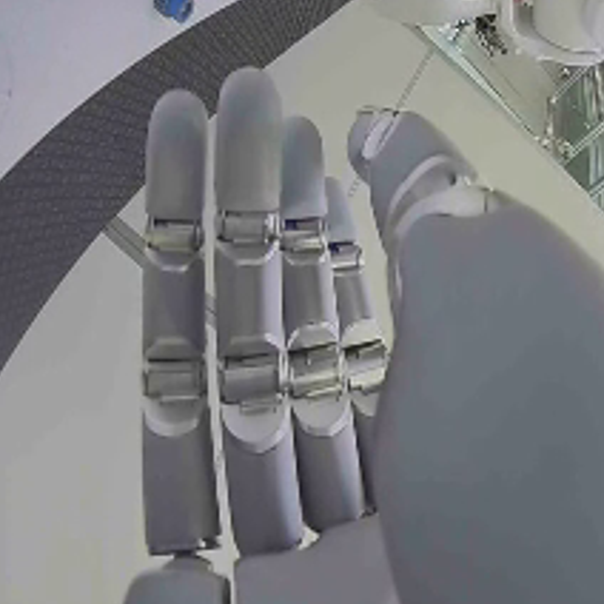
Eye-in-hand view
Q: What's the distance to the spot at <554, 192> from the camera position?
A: Around 107.6 centimetres
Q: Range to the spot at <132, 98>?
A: Around 29.7 centimetres
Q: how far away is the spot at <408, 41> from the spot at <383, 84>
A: Around 16.4 centimetres
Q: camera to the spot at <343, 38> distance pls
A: Around 112.3 centimetres
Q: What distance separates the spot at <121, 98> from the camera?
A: Around 28.4 centimetres
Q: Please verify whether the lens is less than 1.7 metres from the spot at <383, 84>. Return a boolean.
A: True
